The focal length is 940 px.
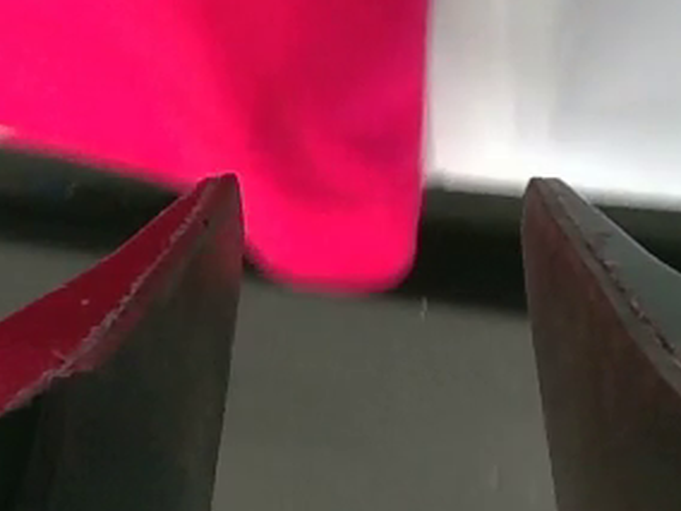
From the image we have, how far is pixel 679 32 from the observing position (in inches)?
5.19

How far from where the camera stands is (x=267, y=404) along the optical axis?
0.739 ft

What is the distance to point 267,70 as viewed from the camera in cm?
16.2

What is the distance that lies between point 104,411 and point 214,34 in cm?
9.3

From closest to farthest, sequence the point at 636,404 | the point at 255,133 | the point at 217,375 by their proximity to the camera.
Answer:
the point at 636,404
the point at 217,375
the point at 255,133

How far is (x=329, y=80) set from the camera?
0.522 feet

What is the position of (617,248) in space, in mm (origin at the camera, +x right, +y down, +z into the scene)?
(32, -1, 107)

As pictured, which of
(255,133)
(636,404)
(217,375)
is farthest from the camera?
(255,133)

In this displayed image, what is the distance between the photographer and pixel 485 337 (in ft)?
0.607

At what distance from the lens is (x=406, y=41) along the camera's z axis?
0.495 feet

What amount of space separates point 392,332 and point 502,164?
0.050 m

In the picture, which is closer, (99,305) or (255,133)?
(99,305)

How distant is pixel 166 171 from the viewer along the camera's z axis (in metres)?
0.186

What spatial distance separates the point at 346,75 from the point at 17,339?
0.086 metres

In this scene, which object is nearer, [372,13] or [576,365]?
[576,365]

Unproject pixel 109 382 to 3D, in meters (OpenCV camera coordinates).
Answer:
(-0.020, 0.011, 0.084)

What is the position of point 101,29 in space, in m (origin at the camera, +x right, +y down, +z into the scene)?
(-0.044, -0.041, 0.173)

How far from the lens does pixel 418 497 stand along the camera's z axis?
0.226 metres

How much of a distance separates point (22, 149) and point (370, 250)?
0.285ft

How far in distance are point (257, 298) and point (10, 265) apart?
6.4 centimetres

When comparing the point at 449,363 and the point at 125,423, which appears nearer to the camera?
the point at 125,423

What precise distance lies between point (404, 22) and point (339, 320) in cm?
7.1

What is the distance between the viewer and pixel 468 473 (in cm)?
21.3
